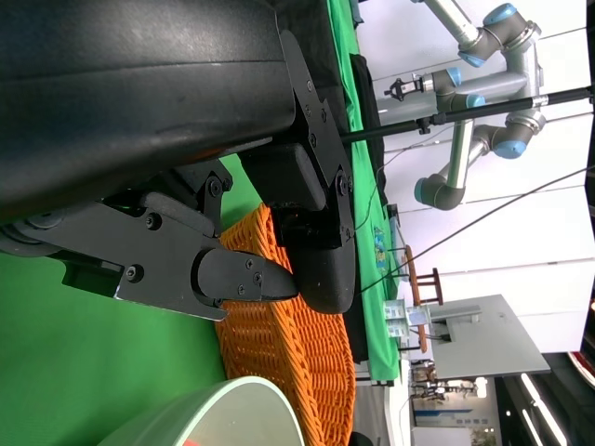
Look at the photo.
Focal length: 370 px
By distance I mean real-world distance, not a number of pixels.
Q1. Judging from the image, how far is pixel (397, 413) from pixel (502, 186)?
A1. 124.9 cm

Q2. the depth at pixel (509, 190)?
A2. 181.1 cm

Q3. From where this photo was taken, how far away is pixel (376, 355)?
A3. 96.6 cm

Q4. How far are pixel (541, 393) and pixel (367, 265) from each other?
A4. 492.0 cm

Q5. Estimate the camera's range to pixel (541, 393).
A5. 446.9 cm

